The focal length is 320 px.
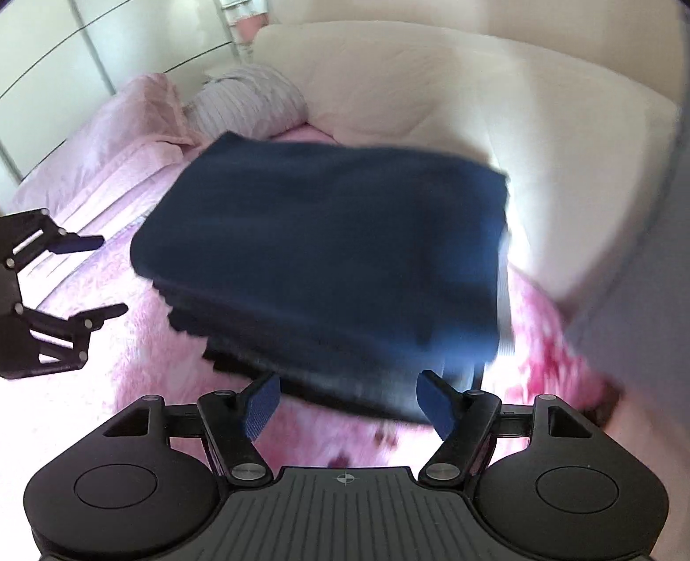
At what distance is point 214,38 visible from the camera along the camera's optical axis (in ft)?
5.580

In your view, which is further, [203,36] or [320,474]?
[203,36]

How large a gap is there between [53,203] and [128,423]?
890 millimetres

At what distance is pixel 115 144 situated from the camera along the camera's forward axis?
606 millimetres

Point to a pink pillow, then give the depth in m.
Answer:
(138, 110), 0.630 m

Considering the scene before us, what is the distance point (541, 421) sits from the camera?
0.071 metres

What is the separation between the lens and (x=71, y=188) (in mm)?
601

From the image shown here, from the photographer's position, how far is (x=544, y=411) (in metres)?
0.076

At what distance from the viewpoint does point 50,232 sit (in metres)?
0.197

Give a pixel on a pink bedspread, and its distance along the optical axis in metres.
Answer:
[103,221], 0.659 metres

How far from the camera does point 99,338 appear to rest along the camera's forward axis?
59.2 centimetres

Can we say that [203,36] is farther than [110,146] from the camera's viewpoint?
Yes

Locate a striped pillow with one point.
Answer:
[248,102]

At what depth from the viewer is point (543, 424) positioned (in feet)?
0.227

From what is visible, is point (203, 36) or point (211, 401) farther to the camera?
point (203, 36)

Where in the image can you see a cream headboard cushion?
(456,88)

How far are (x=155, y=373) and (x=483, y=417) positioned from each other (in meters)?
0.588

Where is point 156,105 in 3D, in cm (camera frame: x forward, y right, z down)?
(66.6, -46.0, -44.9)

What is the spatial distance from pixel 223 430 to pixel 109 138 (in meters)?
0.853

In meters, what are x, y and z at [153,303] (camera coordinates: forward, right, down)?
(0.610, -0.388, 0.041)

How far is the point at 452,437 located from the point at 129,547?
7.1 centimetres
